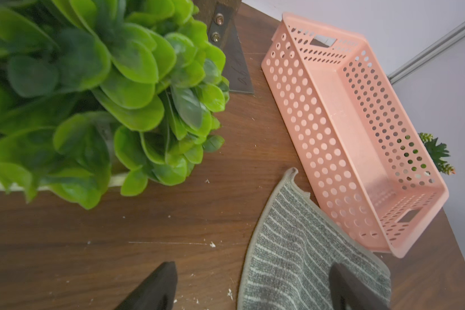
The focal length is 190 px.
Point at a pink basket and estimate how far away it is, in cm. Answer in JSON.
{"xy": [377, 183], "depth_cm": 38.1}
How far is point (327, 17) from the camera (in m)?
0.478
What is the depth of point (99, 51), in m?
0.073
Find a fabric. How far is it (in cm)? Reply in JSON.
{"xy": [296, 246], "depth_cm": 24.9}
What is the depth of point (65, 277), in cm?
15.2
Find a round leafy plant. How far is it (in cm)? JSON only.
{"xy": [103, 83], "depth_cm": 7.8}
